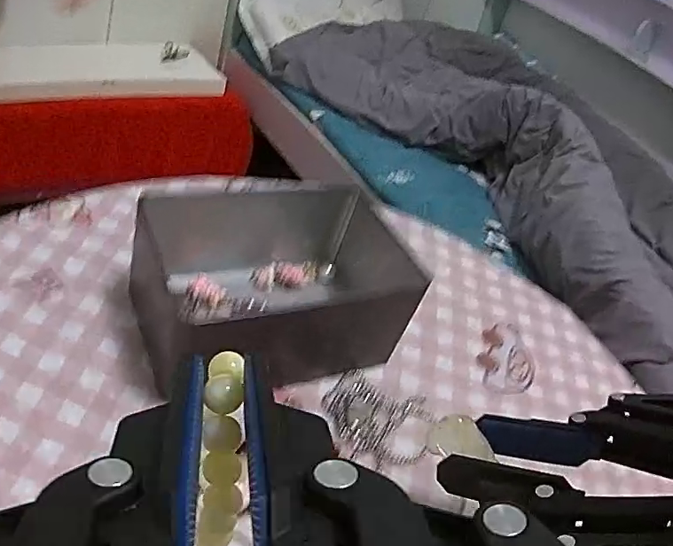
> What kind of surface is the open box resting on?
It rests on a table covered with a pink and white checked cloth.
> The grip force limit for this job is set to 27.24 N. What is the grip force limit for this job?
The grip force limit is 27.24 N.
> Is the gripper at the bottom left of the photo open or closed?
It is partly closed, with its jaws pinched around something.
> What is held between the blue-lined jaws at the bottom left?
They hold a string of round, pale yellow-green beads.
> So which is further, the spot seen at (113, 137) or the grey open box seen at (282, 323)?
the spot seen at (113, 137)
